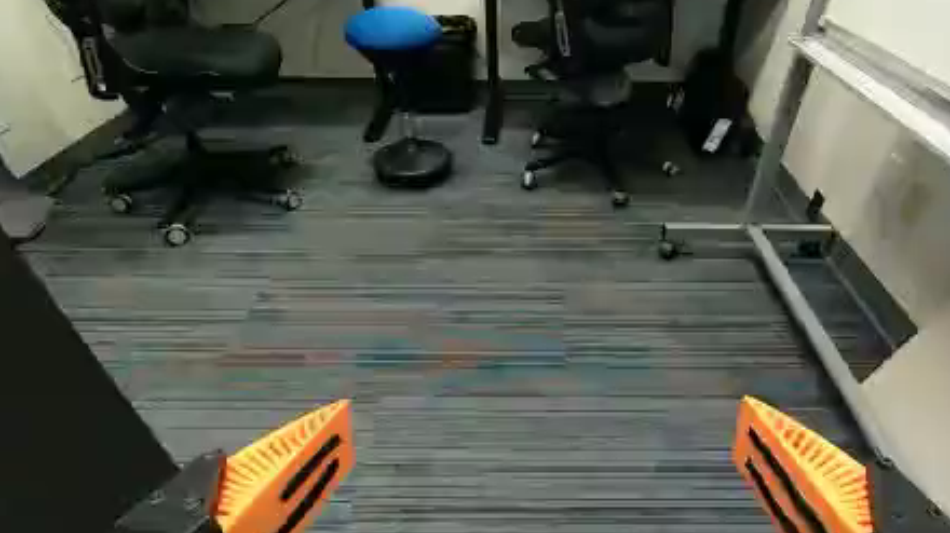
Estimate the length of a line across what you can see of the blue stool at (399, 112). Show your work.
Actual size ~ 60.3 cm
Endpoints: (391, 8), (406, 186)
Size in pixels = sqrt((406 - 391)**2 + (186 - 8)**2) = 179 px
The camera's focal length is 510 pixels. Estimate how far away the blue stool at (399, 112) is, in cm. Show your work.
Distance = focal length * actual size / size in pixels = 510 * 60.3 / 179 = 171.8 cm
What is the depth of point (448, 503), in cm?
104.1
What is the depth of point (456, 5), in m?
2.470
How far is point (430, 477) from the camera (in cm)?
108.5
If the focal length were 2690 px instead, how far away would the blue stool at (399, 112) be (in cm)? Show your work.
Distance = focal length * actual size / size in pixels = 2690 * 60.3 / 179 = 906.2 cm
